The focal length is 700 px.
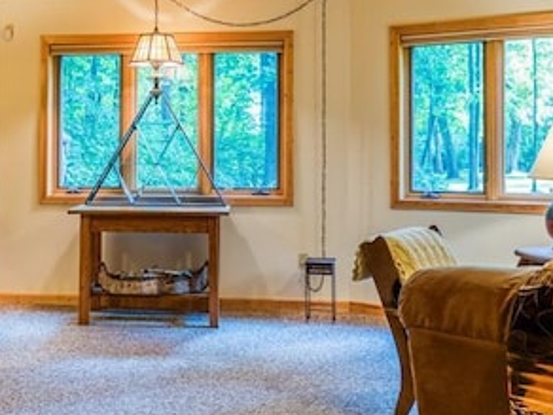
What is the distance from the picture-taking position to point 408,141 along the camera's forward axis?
5.25 m

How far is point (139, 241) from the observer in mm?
5288

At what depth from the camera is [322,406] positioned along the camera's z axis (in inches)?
133

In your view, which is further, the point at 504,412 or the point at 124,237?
the point at 124,237

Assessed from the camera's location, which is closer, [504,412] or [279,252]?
[504,412]

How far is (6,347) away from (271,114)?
2.54 metres

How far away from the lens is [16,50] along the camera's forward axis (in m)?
5.16

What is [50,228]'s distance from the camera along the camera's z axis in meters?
5.25

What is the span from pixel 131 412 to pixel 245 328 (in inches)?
66.6

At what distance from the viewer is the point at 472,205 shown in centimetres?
508

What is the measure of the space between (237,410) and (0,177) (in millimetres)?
2957

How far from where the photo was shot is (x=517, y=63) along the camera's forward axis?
500 centimetres

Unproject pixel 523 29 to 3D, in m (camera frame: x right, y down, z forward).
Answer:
(1.60, -1.19, 4.89)

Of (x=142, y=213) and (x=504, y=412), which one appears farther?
(x=142, y=213)

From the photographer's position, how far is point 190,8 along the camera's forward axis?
5.23 m

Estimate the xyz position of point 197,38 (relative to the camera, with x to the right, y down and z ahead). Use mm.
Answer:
(-592, -1273, 5218)

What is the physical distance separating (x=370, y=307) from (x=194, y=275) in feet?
4.21

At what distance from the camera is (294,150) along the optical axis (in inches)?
209

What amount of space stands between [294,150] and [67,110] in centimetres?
178

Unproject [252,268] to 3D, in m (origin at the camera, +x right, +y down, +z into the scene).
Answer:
(-0.19, 0.44, 5.33)

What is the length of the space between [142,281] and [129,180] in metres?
0.87
